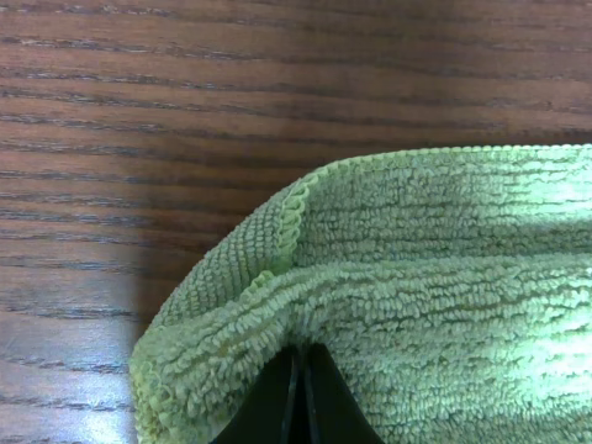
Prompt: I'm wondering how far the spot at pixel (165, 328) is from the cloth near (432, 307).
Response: 5.7 cm

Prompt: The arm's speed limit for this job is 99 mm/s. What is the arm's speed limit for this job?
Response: The arm's speed limit for this job is 99 mm/s.

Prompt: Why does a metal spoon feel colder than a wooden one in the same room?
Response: Metal conducts heat away from your hand faster than wood does.

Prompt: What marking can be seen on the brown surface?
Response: Dark wood grain lines

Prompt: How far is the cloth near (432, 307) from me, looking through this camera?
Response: 8.8 cm

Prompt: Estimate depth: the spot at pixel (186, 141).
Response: 9.2 cm

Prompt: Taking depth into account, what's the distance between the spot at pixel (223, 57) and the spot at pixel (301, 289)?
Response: 5.5 cm

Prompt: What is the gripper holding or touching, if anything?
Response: It seems to be touching the green cloth

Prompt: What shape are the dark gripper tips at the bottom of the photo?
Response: Pointed, like narrow triangles

